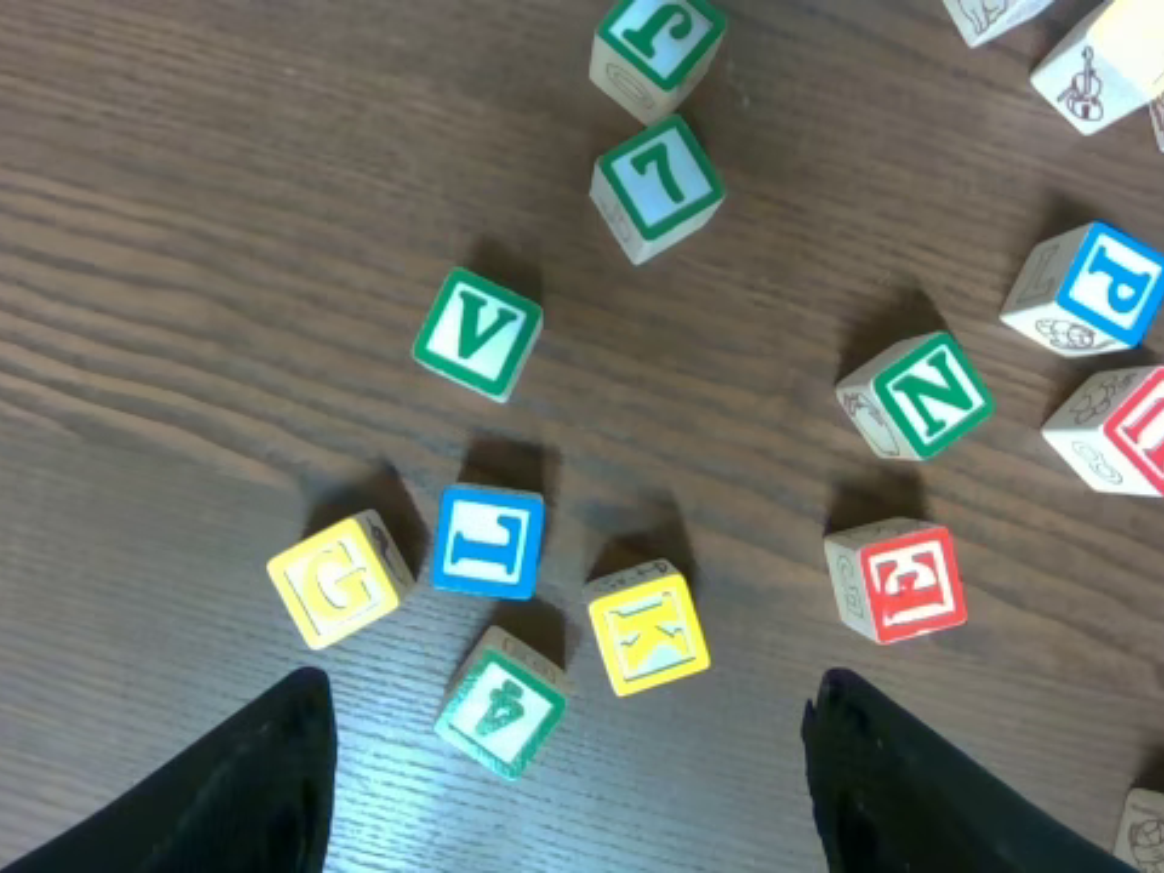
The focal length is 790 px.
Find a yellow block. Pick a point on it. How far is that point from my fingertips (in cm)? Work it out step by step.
Where the fingertips would meet: at (558, 716), depth ≈ 9.5 cm
Yellow block: at (643, 617), depth ≈ 23.3 cm
Ahead = object depth - fingertip depth = 23.3 - 9.5 = 13.8 cm
Right of the fingertips ≈ 2.4 cm
Down from the fingertips ≈ 1.9 cm
Straight-line distance = √(ahead² + right² + down²) = √(13.8² + 2.4² + 1.9²) = 14.1 cm
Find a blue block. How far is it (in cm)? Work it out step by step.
Location: (493, 520)
Edges: (481, 596), (494, 490)
Apparent size = √((494 - 481)² + (596 - 490)²) = 107 px
Actual size ≈ 3.1 cm
Depth = focal length × actual size / apparent size = 790 × 3.1 / 107 = 22.9 cm
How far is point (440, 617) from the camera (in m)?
0.26
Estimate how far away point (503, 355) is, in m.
0.23
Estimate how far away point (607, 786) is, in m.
0.26
